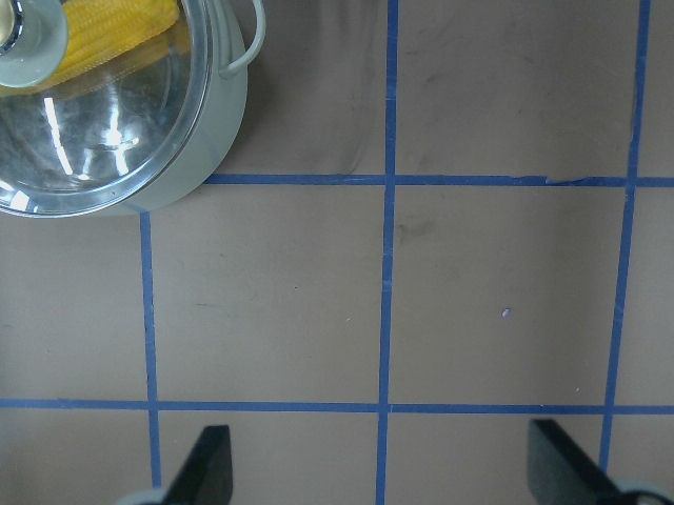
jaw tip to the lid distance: 383 mm
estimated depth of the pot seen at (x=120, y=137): 429 mm
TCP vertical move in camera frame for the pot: up
